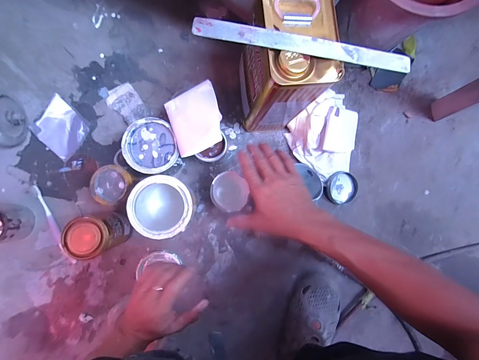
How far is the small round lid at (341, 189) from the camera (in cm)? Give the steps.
Opposite edges: (341, 171), (341, 204)
Actual size ≈ 8.0 cm
Size in pixels = 204 - 171 = 33 px
Focal length ≈ 240 px
Distance from the camera = focal length · actual size / size in pixels = 240 · 8.0 / 33 = 58.2 cm
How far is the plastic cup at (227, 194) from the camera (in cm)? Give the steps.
Opposite edges: (229, 170), (229, 212)
Actual size ≈ 8.7 cm
Size in pixels = 212 - 170 = 42 px
Distance from the camera = focal length · actual size / size in pixels = 240 · 8.7 / 42 = 49.7 cm
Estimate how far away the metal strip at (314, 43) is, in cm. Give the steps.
Opposite edges: (192, 24), (410, 64)
Actual size ≈ 30.2 cm
Size in pixels = √((410 - 192)² + (64 - 24)²) = 222 px
Distance from the camera = focal length · actual size / size in pixels = 240 · 30.2 / 222 = 32.6 cm
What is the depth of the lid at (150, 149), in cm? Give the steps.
Opposite edges: (121, 147), (177, 147)
Actual size ≈ 10.2 cm
Size in pixels = 177 - 121 = 56 px
Distance from the camera = focal length · actual size / size in pixels = 240 · 10.2 / 56 = 43.7 cm
